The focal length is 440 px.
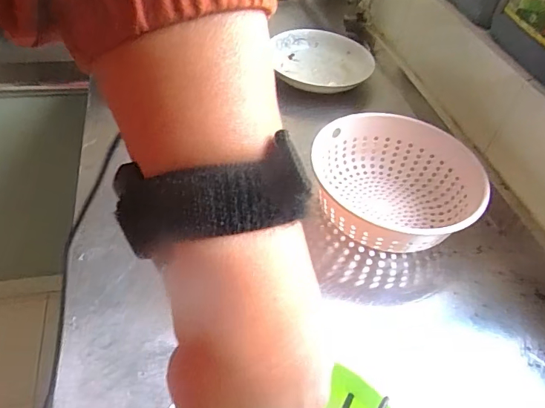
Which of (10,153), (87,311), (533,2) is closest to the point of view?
(87,311)

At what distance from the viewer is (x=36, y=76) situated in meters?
0.789

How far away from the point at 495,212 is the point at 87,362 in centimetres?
52.2

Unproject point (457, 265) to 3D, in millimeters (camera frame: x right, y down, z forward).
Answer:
(224, 75, 535)

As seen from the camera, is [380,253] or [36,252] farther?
[36,252]

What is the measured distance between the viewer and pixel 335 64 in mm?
833

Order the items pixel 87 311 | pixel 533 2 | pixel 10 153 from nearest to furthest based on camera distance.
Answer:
1. pixel 87 311
2. pixel 533 2
3. pixel 10 153

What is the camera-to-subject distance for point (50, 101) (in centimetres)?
101.2

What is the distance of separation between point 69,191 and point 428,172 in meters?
0.957

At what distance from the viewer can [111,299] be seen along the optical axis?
455 millimetres

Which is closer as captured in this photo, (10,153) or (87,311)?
(87,311)

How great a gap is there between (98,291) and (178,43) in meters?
0.393

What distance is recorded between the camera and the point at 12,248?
122.3cm

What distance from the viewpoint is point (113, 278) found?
0.472m

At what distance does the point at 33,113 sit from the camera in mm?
1035

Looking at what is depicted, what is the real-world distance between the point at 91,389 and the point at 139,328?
66mm

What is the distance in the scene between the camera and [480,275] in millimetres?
529

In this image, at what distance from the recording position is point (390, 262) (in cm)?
52.9

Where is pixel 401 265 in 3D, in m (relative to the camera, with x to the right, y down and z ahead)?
(0.154, 0.073, 0.528)

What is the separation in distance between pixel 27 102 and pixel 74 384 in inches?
32.47

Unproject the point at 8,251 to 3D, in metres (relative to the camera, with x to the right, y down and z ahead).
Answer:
(-0.729, 0.130, 1.221)

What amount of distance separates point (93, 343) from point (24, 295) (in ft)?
3.328

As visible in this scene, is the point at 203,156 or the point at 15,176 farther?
the point at 15,176
